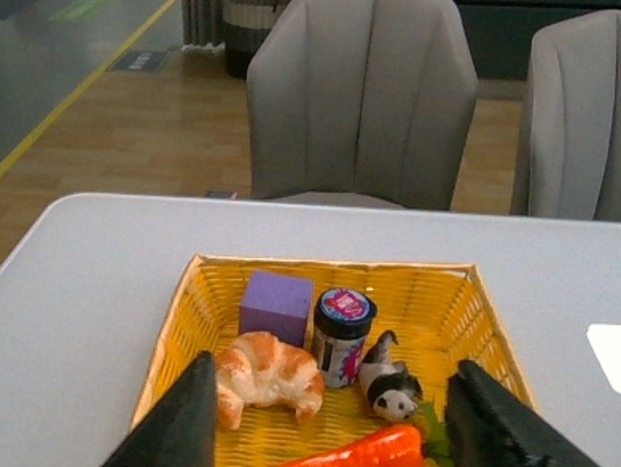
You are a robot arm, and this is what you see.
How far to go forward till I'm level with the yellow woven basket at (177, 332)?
about 349 millimetres
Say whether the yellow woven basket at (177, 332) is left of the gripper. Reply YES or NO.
YES
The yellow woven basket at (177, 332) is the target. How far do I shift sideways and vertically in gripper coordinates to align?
left: 86 millimetres / down: 262 millimetres
